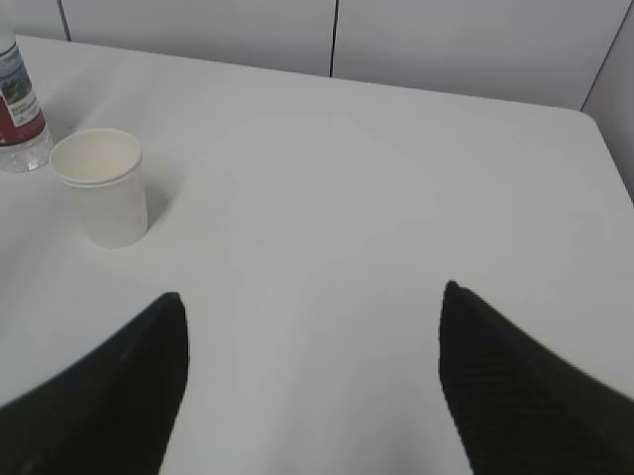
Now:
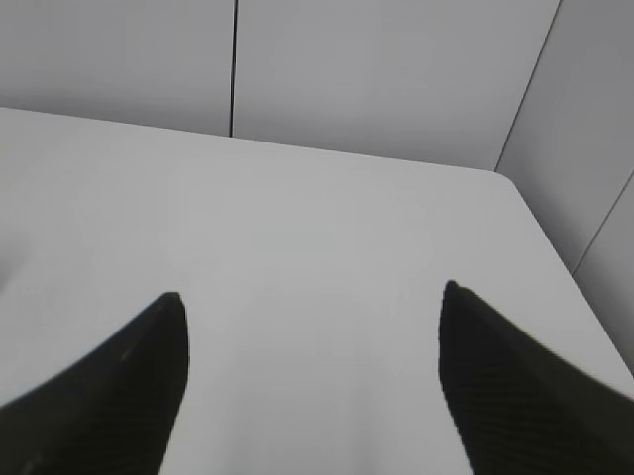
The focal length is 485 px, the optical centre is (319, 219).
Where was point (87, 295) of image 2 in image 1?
[231, 206]
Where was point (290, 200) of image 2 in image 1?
[383, 135]
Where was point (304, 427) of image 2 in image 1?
[392, 307]
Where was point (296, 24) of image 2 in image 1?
out of view
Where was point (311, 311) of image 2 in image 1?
[399, 226]
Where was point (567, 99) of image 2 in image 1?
out of view
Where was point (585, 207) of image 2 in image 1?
out of view
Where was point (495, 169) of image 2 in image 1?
[582, 108]
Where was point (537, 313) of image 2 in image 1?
[598, 237]
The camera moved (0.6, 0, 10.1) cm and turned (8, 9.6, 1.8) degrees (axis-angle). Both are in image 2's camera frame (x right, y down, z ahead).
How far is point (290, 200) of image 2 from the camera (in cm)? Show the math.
Match in image 1: (383, 135)
Lens distortion: small
Corrected for the turn = (383, 135) rotated by (-8, -9.6, -1.8) degrees = (299, 203)
Shift in x = 299 − 290 = 9 px, too small to triangulate
Depth ≈ 53.3 cm
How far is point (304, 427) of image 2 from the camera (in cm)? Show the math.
Match in image 1: (392, 307)
Lens distortion: small
Corrected for the turn = (392, 307) rotated by (-8, -9.6, -1.8) degrees = (315, 377)
Shift in y = 377 − 427 = -50 px
Pixels from centre = 377 − 219 = 158 px
Depth = (focal length × move down − pixels from centre × move ahead) / shift = (485 × 0 − 158 × 10.1) / (-50) = (0 − 1595.8) / (-50) = -1595.8 / (-50) = 31.9 cm
